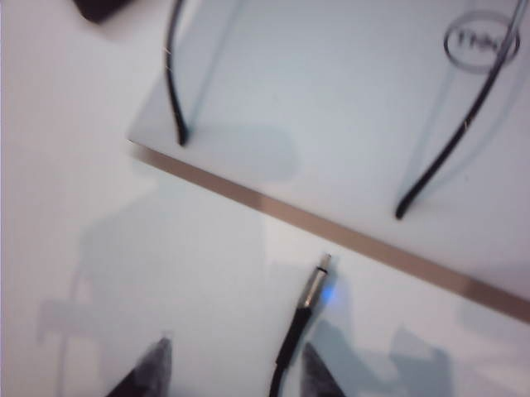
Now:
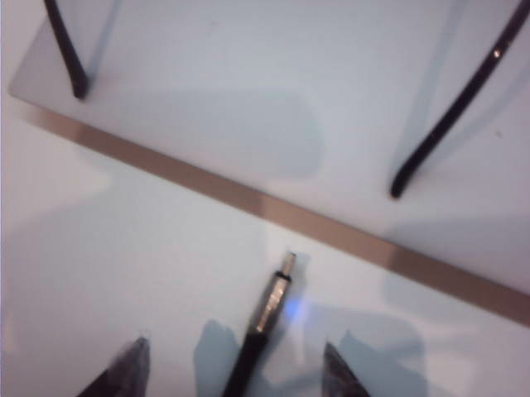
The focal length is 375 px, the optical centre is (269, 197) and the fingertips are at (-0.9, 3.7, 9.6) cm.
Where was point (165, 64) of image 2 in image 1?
[242, 124]
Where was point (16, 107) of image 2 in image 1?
[128, 147]
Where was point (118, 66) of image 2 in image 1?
[209, 124]
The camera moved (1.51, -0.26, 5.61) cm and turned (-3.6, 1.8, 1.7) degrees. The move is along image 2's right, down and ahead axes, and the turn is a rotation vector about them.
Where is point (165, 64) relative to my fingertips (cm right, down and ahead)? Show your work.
Same point in image 1: (242, 124)
Lens distortion: small
Without the rotation = (242, 124) rotated by (3.6, -1.8, -1.7) degrees = (227, 100)
Shift in x = 227 - 165 = 62 px
Pixels from centre = 227 - 269 = -42 px
Depth = (focal length * move right - pixels from centre * move ahead) / shift = (375 * 1.51 - (-42) * 5.61) / 62 = (566.25 - (-235.62)) / 62 = 801.87 / 62 = 12.9 cm
Right of the camera = (x - centre x) * depth / focal length = (165 - 269) * 12.9 / 375 = -3.6 cm
Down from the camera = (y - centre y) * depth / focal length = (64 - 197) * 12.9 / 375 = -4.6 cm
Offset = (right, down, depth) - fingertips = (-3.6, -4.6, 12.9) - (-0.9, 3.7, 9.6) = (-2.7, -8.3, 3.3) cm
Between the fingers? no
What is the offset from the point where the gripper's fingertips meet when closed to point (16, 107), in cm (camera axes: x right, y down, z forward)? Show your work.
Same point in image 1: (128, 147)
Lens distortion: small
Without the rotation = (128, 147) rotated by (3.6, -1.8, -1.7) degrees = (111, 126)
Shift in x = 111 - 16 = 95 px
Pixels from centre = 111 - 269 = -158 px
Depth = (focal length * move right - pixels from centre * move ahead) / shift = (375 * 1.51 - (-158) * 5.61) / 95 = (566.25 - (-886.38)) / 95 = 1452.63 / 95 = 15.3 cm
Right of the camera = (x - centre x) * depth / focal length = (16 - 269) * 15.3 / 375 = -10.3 cm
Down from the camera = (y - centre y) * depth / focal length = (107 - 197) * 15.3 / 375 = -3.7 cm
Offset = (right, down, depth) - fingertips = (-10.3, -3.7, 15.3) - (-0.9, 3.7, 9.6) = (-9.4, -7.4, 5.7) cm
Between the fingers? no
